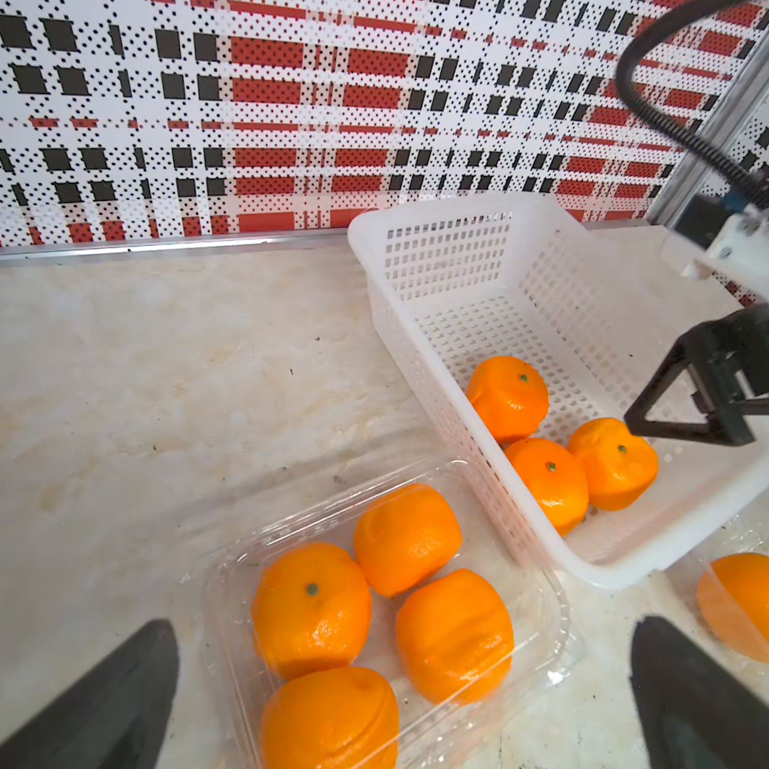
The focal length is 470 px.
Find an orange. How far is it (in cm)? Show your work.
Location: (453, 620)
Endpoints: (403, 667), (508, 615)
Size in the image = sqrt((508 - 403)^2 + (667 - 615)^2) = 117 px
Physical size ≈ 7.3 cm
Depth = focal length * physical size / size in the image = 470 * 7.3 / 117 = 29.3 cm
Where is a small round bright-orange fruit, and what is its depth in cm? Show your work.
Location: (314, 597)
Endpoints: (252, 623), (371, 593)
Size in the image = sqrt((371 - 252)^2 + (623 - 593)^2) = 123 px
Physical size ≈ 7.1 cm
Depth = focal length * physical size / size in the image = 470 * 7.1 / 123 = 27.1 cm
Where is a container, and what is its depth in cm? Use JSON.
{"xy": [444, 729], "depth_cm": 30.1}
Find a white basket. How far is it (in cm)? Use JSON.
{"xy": [490, 276], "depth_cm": 56.4}
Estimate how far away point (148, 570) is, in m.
0.315
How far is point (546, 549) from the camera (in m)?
0.278
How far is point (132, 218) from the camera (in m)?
0.507
